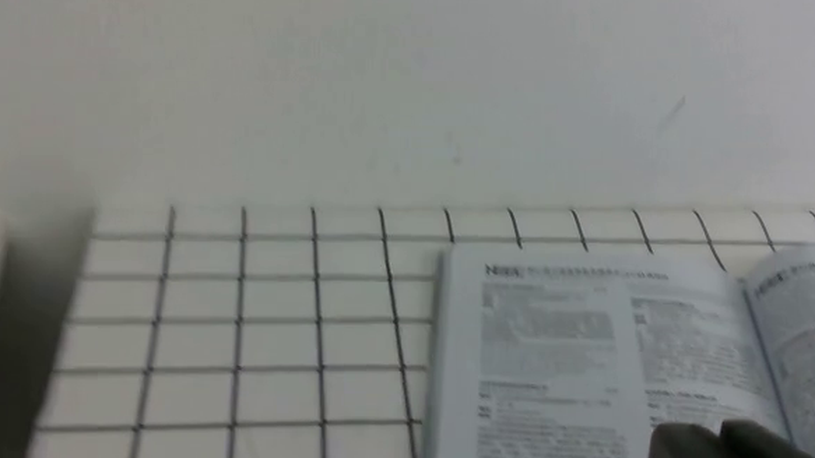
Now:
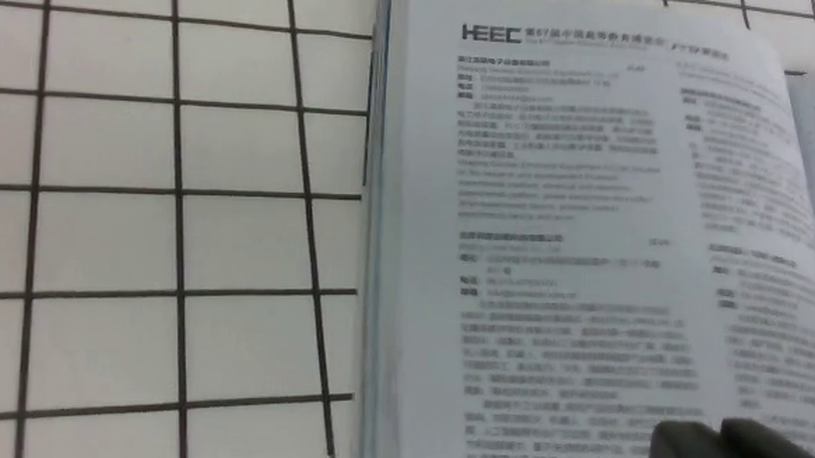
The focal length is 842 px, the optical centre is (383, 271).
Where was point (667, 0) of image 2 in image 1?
[648, 242]
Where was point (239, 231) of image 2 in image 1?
[359, 392]
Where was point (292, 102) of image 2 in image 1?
[390, 318]
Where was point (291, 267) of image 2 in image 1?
[393, 412]
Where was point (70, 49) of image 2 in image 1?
[254, 297]
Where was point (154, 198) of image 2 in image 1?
[306, 376]
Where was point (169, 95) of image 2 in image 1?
[313, 319]
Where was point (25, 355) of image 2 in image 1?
out of view
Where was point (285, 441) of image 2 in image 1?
out of view
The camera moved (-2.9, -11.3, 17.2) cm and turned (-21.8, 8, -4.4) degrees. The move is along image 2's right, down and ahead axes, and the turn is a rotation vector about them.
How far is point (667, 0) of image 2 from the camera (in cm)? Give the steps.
Same point in image 1: (648, 242)
Lens distortion: small
Without the rotation = (648, 242) rotated by (21.8, -8, 4.4) degrees = (553, -75)
Parallax in x = 553 − 667 = -114 px
Pixels from centre = 553 − 383 = 170 px
Depth = (focal length × move right − pixels from centre × move ahead) ÷ parallax = (842 × (-2.9) − 170 × 17.2) ÷ (-114) = (-2441.8 − 2924) ÷ (-114) = -5365.8 ÷ (-114) = 47.1 cm
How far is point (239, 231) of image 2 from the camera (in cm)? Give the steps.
Same point in image 1: (359, 392)
Lens distortion: small
Without the rotation = (359, 392) rotated by (21.8, -8, 4.4) degrees = (240, 59)
Parallax in y = 59 − 231 = -172 px
Pixels from centre = 59 − 271 = -212 px
Depth = (focal length × move down − pixels from centre × move ahead) ÷ parallax = (842 × (-11.3) − (-212) × 17.2) ÷ (-172) = (-9514.6 − (-3646.4)) ÷ (-172) = -5868.2 ÷ (-172) = 34.1 cm
